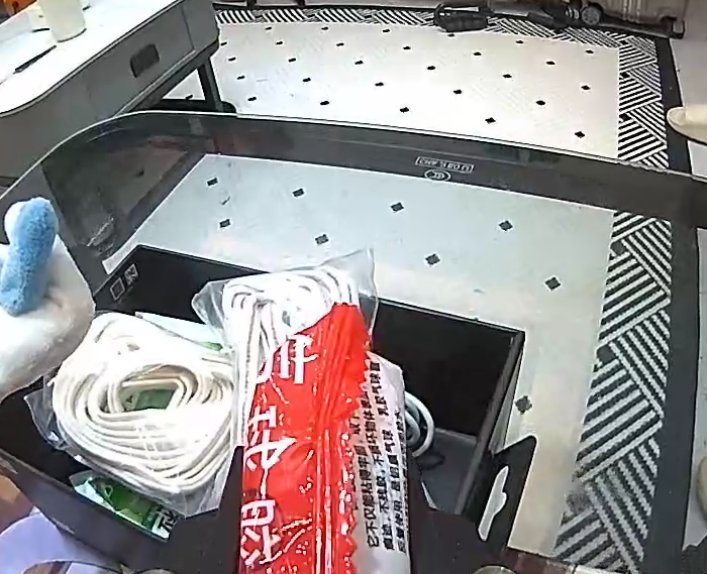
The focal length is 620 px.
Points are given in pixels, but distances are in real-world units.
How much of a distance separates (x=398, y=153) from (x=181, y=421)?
290 mm

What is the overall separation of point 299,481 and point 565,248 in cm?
95.6

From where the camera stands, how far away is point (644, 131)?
119.9 cm

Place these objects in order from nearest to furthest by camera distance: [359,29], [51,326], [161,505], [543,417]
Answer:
[51,326] < [161,505] < [543,417] < [359,29]

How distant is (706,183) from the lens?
15.38 inches

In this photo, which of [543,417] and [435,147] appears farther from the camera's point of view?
[543,417]

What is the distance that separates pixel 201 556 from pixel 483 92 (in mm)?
1419

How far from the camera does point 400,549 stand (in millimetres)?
82

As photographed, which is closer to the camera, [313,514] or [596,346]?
[313,514]

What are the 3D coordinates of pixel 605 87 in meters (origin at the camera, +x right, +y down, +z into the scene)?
(0.607, -0.483, 1.353)

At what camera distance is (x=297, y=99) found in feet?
4.726

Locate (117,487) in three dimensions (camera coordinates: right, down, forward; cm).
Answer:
(-9.6, 8.2, 23.1)

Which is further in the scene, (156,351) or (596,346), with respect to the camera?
(596,346)

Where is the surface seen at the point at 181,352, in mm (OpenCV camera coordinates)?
(-66, 25, 231)

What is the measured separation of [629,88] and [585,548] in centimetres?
113.0

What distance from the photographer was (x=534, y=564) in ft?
0.721

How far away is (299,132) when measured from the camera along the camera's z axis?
1.592 ft

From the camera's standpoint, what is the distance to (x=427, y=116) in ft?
4.296

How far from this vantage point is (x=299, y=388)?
83 millimetres

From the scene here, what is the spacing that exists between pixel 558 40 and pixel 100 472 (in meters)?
1.682

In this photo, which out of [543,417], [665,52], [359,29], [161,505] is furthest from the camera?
[359,29]

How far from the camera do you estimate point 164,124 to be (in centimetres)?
52.9

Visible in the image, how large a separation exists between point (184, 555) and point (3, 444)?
16.7cm
